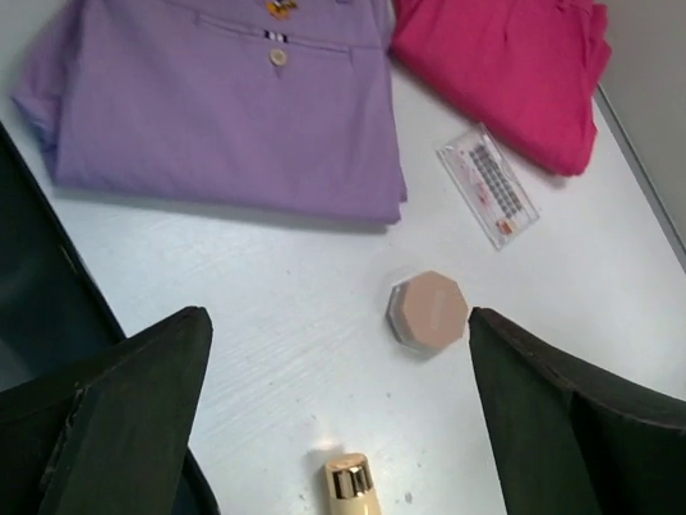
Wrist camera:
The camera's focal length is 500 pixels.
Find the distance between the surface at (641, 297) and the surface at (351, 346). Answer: Straight line: 37.9 cm.
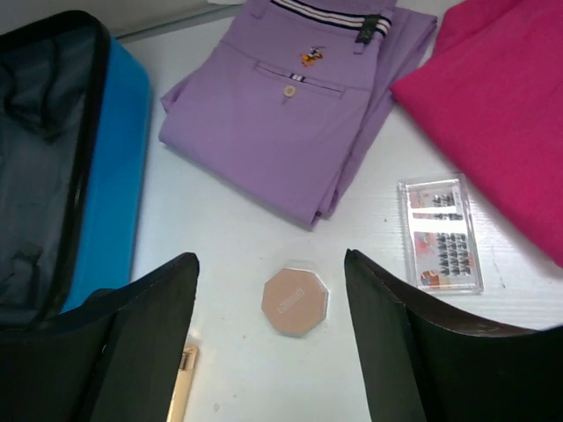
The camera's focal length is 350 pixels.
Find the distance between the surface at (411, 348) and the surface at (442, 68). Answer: Straight line: 36.7 cm.
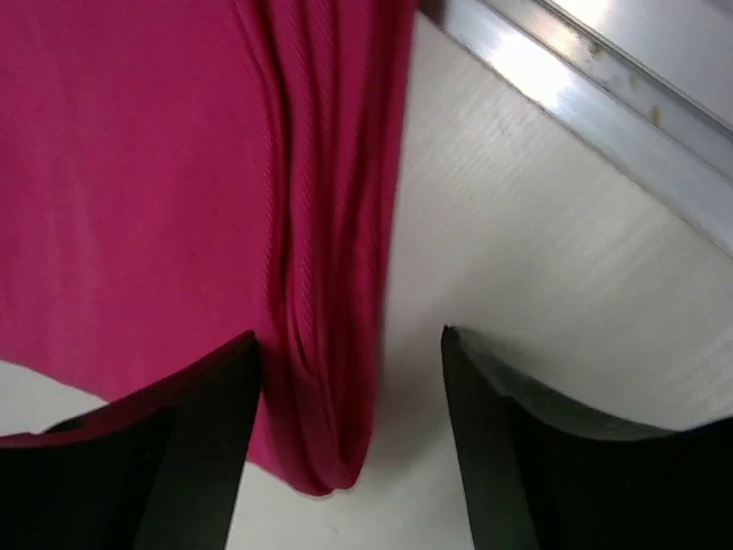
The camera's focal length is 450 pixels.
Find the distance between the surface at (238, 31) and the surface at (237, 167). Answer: Straight line: 4.0 cm.
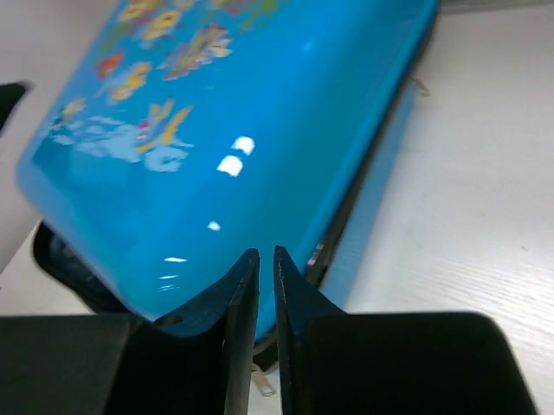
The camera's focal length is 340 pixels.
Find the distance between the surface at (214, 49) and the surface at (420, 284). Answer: Straight line: 27.7 cm.
